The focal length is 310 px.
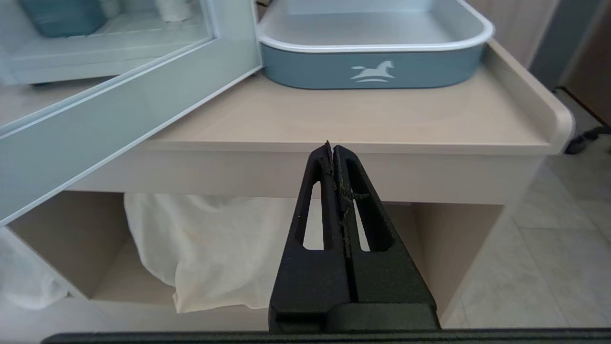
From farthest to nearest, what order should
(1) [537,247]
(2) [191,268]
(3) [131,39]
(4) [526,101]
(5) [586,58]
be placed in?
1. (5) [586,58]
2. (1) [537,247]
3. (2) [191,268]
4. (3) [131,39]
5. (4) [526,101]

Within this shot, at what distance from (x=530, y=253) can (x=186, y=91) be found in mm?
1364

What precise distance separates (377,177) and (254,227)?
0.323m

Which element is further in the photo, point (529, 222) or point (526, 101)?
point (529, 222)

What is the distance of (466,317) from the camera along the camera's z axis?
41.21 inches

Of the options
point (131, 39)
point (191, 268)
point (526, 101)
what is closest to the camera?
point (526, 101)

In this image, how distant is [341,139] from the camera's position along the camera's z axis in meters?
0.349

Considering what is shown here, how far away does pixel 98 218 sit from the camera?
76.1 cm

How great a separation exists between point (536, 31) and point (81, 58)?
1.092 meters

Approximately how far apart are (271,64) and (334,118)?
137 millimetres

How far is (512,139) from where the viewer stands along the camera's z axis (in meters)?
0.334

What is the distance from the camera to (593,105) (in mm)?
1788

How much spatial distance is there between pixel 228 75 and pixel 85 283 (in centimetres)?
65.2

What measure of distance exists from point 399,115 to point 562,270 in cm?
121.2

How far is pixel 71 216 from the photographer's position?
2.251ft

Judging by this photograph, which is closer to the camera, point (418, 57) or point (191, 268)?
point (418, 57)

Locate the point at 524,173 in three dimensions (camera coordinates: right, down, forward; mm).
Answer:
(257, 2, 364)

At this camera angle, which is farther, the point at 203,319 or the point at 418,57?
the point at 203,319

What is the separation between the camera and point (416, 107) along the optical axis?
0.392 metres

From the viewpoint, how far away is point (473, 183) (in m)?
0.379

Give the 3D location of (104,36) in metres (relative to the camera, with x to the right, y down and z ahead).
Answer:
(-0.317, -0.212, 0.483)

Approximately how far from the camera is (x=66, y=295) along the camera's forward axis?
0.743 m

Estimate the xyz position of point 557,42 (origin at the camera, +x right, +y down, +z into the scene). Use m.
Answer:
(1.446, -0.741, 1.780)
